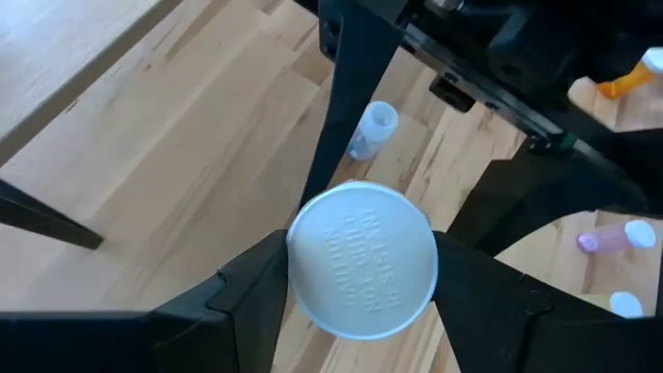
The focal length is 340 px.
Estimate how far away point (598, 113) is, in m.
0.46
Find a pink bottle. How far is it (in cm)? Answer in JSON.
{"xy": [615, 237], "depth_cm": 34.5}
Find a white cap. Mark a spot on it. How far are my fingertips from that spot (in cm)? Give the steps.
Where the fingertips would meet: pixel (365, 248), depth: about 11.0 cm
White cap: pixel (363, 248), depth: about 10.0 cm
Forward = object depth - fingertip depth = 10.0 - 11.0 = -1.0 cm
Right of the fingertips: about -0.1 cm
Down from the fingertips: about -0.2 cm
Total distance = sqrt(forward^2 + right^2 + down^2) = sqrt((-1.0)^2 + (-0.1)^2 + (-0.2)^2) = 1.0 cm
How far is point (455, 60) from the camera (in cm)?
12.9
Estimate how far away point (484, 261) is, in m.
0.08
